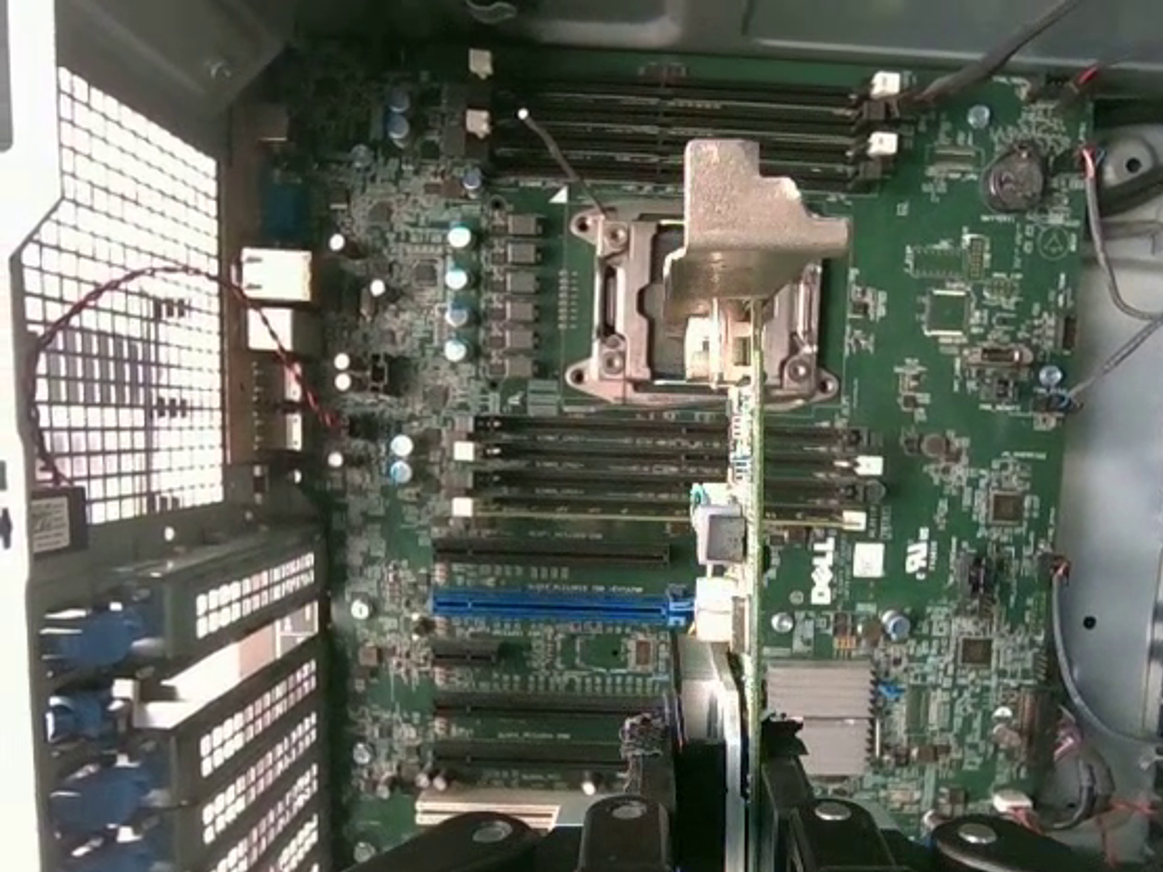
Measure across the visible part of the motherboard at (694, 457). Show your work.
Physical size: about 28.3 cm
Endpoints: (322, 451), (1058, 464)
Size in pixels = sqrt((1058 - 322)^2 + (464 - 451)^2) = 736 px
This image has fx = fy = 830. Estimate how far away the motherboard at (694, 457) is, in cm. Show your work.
Depth = focal length * physical size / size in pixels = 830 * 28.3 / 736 = 31.9 cm
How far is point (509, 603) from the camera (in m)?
0.317
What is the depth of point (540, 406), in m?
0.312
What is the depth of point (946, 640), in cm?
32.7
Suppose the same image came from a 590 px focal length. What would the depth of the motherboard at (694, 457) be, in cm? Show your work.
Depth = focal length * physical size / size in pixels = 590 * 28.3 / 736 = 22.7 cm
